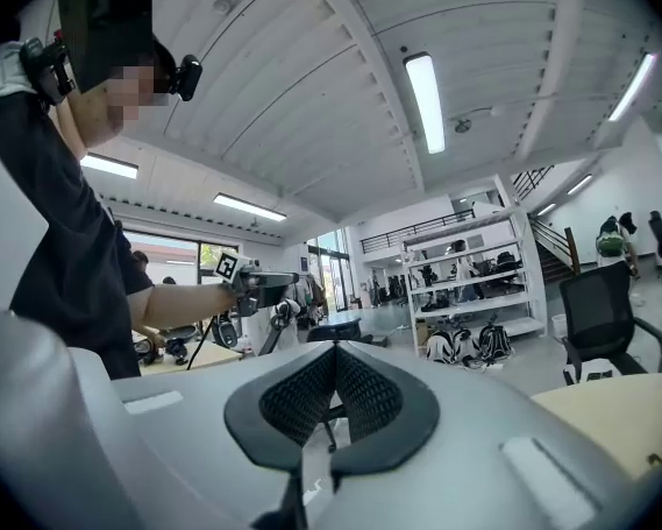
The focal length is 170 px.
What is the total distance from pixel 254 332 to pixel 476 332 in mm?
3862

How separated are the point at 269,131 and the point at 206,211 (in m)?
2.18

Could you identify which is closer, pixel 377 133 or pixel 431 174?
pixel 377 133

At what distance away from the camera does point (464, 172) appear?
2463 millimetres

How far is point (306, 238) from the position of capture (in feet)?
14.43

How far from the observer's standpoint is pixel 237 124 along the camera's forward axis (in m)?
1.35

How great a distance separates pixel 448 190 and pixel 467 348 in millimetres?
2689

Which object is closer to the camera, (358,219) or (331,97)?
(331,97)

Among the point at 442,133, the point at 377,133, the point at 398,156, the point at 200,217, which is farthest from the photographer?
the point at 200,217

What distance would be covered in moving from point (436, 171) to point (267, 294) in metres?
3.35

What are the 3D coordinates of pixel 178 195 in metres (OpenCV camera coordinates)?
(-2.415, -1.068, 2.161)

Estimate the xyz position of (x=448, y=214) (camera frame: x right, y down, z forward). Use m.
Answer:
(5.627, -2.364, 7.247)

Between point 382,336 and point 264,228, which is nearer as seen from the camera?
point 382,336

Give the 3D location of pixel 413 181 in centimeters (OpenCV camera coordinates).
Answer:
(149.2, -151.2, 279.5)

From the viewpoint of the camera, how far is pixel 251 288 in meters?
0.37

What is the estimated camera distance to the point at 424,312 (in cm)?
242.2

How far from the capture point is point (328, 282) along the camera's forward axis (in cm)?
637.8

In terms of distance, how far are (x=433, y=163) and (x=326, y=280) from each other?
191.76 inches

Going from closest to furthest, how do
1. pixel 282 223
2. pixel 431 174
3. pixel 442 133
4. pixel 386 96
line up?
1. pixel 386 96
2. pixel 442 133
3. pixel 431 174
4. pixel 282 223

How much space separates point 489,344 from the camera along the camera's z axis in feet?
5.29

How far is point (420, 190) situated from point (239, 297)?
11.111ft

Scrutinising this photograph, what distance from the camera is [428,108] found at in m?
1.04

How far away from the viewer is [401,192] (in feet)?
10.41
